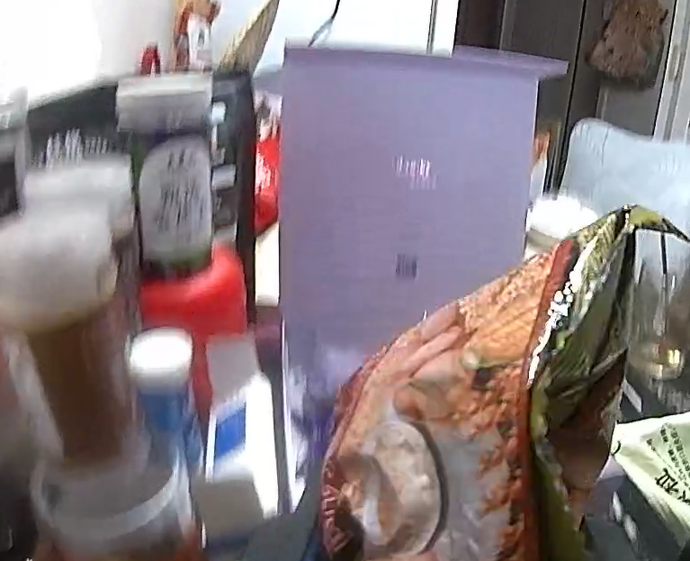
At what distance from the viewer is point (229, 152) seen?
443 millimetres

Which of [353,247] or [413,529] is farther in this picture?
[353,247]

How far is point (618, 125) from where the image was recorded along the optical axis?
2.26 m

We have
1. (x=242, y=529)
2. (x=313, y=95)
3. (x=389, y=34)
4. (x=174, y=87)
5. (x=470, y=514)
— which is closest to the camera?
(x=470, y=514)

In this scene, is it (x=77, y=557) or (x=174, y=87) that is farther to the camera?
(x=174, y=87)

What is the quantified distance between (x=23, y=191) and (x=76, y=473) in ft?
0.44

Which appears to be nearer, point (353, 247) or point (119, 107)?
point (119, 107)

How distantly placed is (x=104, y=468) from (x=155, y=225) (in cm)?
14.3

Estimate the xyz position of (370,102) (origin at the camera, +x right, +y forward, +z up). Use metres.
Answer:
(0.018, 0.441, 0.147)

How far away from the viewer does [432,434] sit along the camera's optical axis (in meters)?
0.07

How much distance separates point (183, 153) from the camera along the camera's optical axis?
11.81 inches

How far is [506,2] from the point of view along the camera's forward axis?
352.6cm

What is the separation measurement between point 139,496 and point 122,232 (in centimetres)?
12.4

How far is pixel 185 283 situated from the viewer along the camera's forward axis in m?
0.33

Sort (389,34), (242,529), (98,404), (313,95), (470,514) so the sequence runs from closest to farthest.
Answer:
(470,514), (98,404), (242,529), (313,95), (389,34)

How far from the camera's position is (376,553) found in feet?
0.23

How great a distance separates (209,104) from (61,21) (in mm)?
307

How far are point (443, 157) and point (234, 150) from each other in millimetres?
176

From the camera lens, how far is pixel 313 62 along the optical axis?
16.76 inches

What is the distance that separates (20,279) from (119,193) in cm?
8.0

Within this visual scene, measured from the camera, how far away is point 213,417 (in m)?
0.34

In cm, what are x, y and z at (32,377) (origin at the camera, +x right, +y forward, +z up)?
(-13.0, 19.9, -3.6)

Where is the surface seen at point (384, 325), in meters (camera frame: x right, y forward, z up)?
(0.036, 0.497, -0.041)
